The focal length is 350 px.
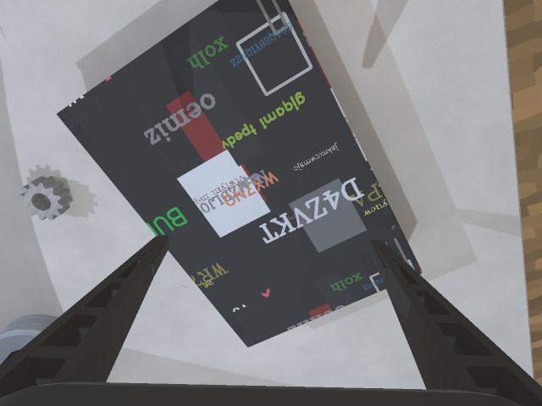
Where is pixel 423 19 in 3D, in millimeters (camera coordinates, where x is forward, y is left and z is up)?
(202, -87, 104)

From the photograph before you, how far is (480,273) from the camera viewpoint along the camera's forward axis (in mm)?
273

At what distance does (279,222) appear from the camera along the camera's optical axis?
219 mm

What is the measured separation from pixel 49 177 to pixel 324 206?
188mm

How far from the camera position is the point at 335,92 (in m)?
0.219

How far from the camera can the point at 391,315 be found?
0.291 meters

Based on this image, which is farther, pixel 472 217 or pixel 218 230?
pixel 472 217

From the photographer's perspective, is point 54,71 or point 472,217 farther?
point 472,217

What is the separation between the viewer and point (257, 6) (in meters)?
0.171

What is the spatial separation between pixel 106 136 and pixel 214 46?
0.079m

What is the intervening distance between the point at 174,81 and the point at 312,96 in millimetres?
73

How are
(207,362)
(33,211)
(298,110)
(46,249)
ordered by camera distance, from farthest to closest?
(207,362) → (46,249) → (33,211) → (298,110)

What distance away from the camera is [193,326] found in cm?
30.0

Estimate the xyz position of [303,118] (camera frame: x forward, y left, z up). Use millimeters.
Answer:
(193, -18, 46)

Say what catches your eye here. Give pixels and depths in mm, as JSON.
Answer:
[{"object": "book", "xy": [244, 167], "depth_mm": 205}, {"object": "gear", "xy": [41, 202], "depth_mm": 248}]

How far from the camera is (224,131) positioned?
7.74 inches

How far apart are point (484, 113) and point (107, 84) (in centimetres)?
22.4

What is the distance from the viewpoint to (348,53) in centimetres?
21.0
